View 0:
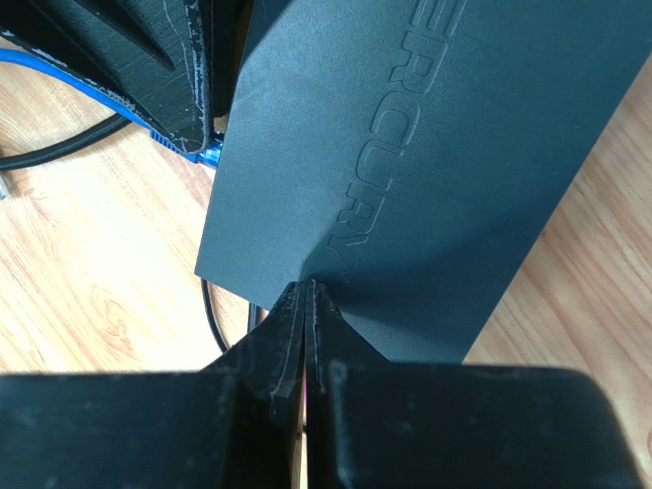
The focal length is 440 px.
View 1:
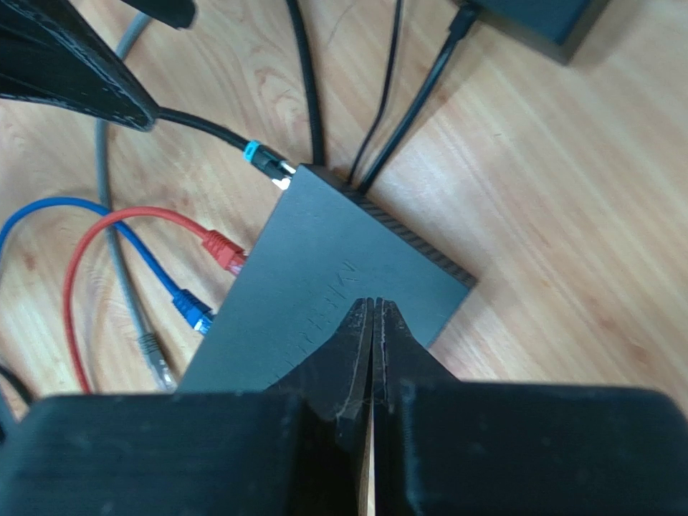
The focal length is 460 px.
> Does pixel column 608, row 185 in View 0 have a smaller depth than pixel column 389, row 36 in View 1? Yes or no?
Yes
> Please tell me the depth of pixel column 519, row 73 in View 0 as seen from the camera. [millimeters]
115 mm
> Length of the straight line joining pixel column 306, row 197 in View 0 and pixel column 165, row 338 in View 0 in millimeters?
129 mm
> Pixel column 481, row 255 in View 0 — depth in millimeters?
133 mm
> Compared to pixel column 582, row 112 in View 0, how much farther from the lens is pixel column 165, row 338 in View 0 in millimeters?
111 mm
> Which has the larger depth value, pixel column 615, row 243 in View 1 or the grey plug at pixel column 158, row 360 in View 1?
The grey plug at pixel column 158, row 360 in View 1
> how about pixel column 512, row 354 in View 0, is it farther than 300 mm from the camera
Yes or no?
No
